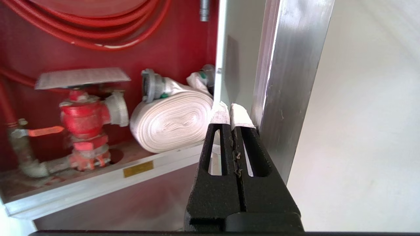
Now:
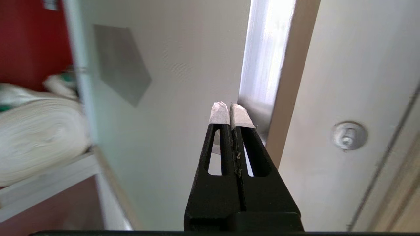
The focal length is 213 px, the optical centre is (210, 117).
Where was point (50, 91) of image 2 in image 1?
[191, 85]
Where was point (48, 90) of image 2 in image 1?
[190, 84]
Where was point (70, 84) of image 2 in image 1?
[204, 80]
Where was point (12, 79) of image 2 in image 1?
[167, 74]
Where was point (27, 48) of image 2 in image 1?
[180, 51]
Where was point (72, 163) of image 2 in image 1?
[197, 145]
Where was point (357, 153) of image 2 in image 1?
out of view
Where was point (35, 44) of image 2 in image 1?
[185, 48]
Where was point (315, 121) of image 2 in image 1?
out of view
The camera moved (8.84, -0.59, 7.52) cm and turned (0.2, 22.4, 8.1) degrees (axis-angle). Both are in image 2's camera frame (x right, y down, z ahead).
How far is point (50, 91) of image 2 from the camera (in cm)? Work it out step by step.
In image 1: (191, 85)
Lens distortion: small
With the camera's turn undone = (191, 85) rotated by (-0.2, -22.4, -8.1) degrees = (94, 92)
Disparity in x = 94 − 50 = 44 px
Pixels from centre = 94 − 210 = -116 px
Depth = (focal length × move right − pixels from centre × move ahead) ÷ disparity = (213 × 8.84 − (-116) × 7.52) ÷ 44 = (1882.92 − (-872.32)) ÷ 44 = 2755.24 ÷ 44 = 62.6 cm
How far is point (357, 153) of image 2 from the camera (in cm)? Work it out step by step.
In image 1: out of view, so can't triangulate
Depth ≈ 36.5 cm
